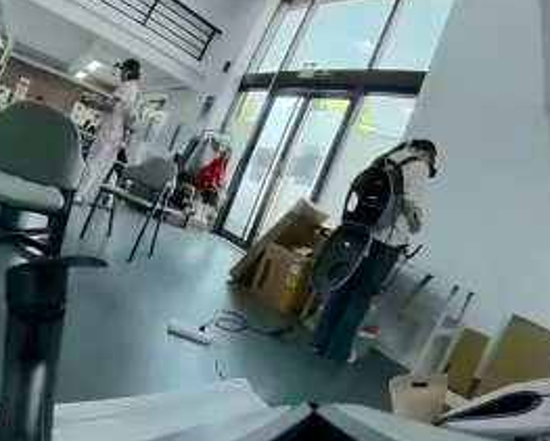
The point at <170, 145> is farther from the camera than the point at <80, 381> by 16.9ft.
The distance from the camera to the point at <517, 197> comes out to 6.6ft.
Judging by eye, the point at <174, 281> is 7.3ft from the camera.
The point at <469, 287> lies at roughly 7.0ft from the camera.
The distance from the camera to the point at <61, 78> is 21.5ft.
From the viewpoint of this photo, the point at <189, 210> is 14.8ft away.
